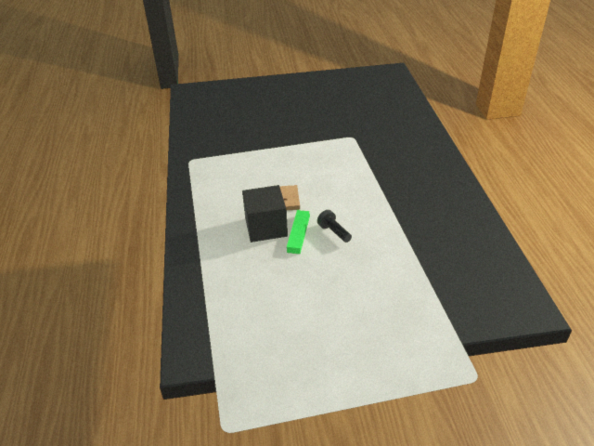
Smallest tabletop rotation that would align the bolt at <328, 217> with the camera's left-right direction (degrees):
56
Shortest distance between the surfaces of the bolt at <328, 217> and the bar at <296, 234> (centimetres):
1.6
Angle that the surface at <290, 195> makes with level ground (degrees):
2
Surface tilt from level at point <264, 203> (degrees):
0
